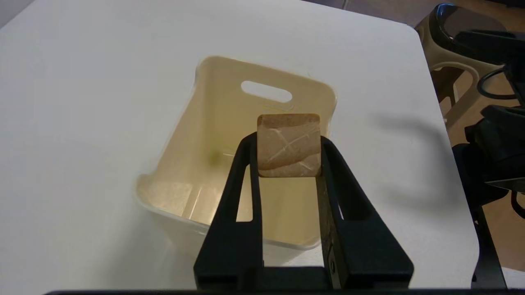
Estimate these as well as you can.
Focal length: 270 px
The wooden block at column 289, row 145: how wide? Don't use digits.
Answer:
twenty-six millimetres
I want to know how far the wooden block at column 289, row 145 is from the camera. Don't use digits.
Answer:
one hundred nine millimetres
